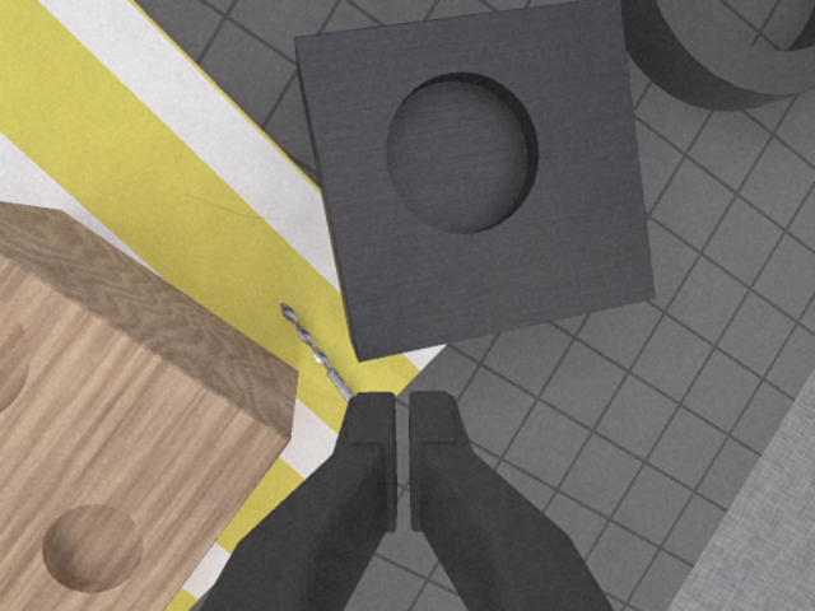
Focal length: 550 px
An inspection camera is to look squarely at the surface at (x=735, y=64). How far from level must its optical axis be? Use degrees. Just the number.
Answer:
90
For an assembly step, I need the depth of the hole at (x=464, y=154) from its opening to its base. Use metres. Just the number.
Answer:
0.009
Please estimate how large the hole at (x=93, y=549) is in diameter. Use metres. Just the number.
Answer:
0.020
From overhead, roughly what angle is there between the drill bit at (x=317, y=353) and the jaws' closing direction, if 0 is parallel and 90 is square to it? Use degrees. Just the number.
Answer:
57
